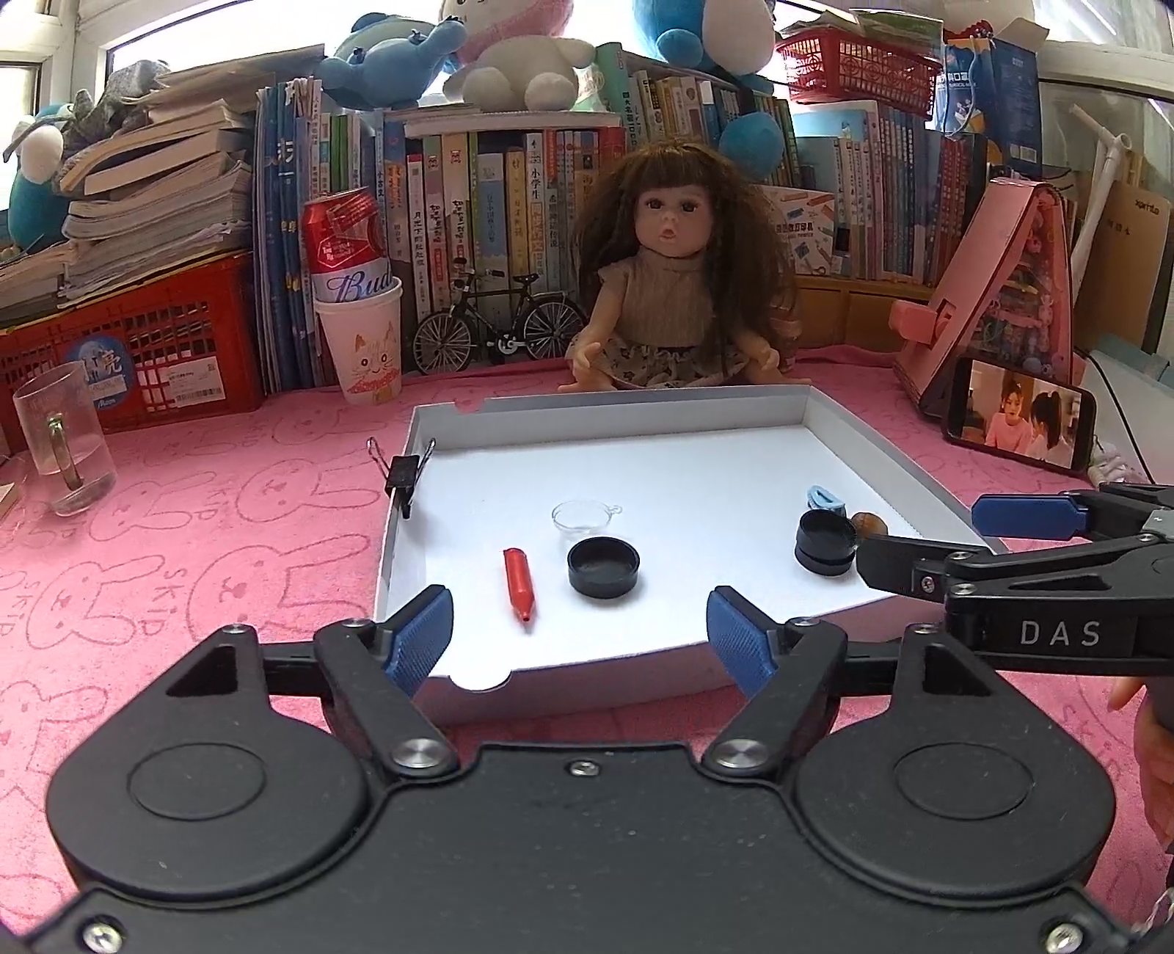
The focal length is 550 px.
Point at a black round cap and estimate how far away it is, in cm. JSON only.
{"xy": [601, 564], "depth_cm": 25.7}
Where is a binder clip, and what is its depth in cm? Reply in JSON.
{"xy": [401, 475], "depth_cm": 27.4}
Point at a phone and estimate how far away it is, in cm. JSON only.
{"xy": [1009, 412], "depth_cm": 37.6}
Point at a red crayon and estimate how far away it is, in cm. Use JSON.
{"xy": [519, 584], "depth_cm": 24.1}
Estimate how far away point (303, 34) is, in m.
0.459
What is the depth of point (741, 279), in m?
0.432
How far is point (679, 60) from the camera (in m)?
0.459
